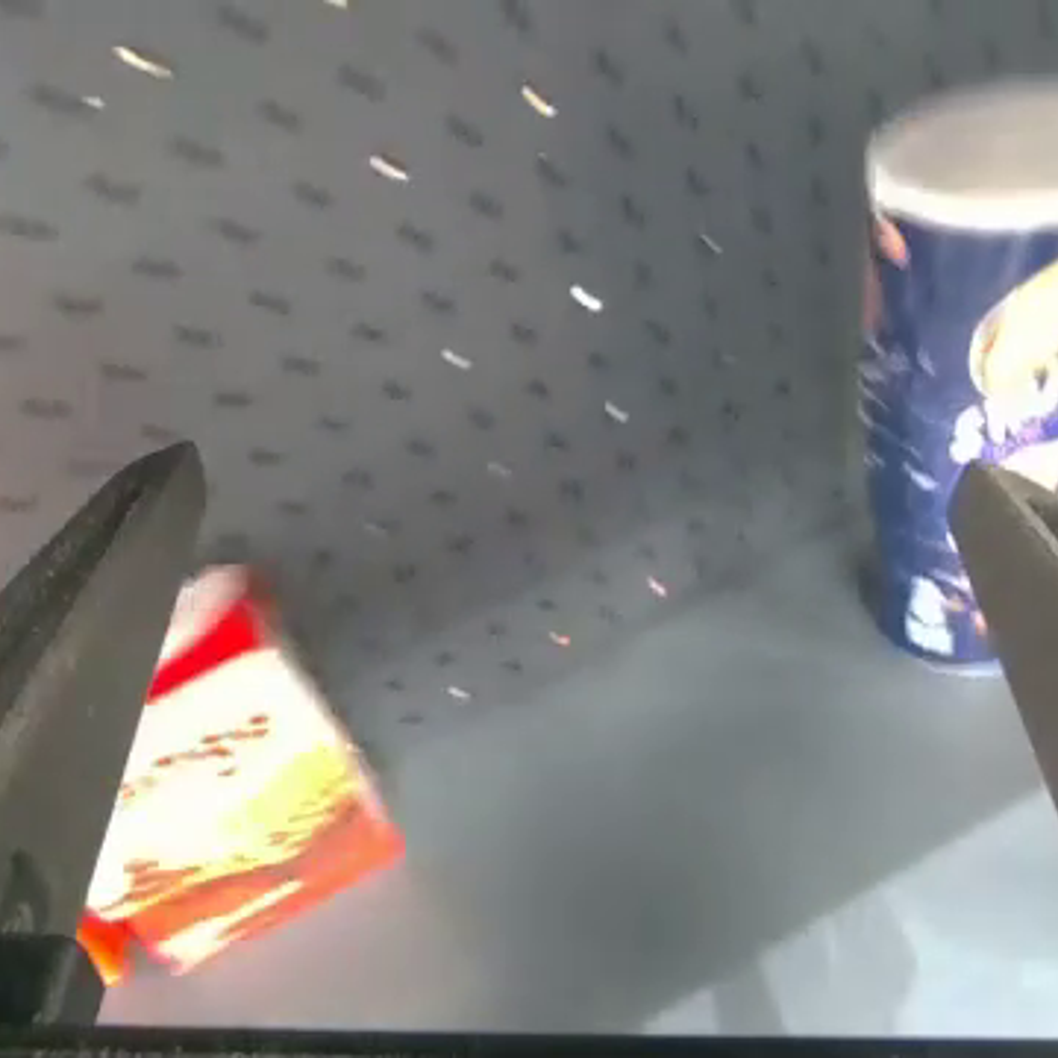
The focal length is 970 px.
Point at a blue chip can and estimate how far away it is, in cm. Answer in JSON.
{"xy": [1006, 171], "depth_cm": 26.4}
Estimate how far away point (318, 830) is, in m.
0.358
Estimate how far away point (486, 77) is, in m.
0.280
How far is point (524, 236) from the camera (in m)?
0.315
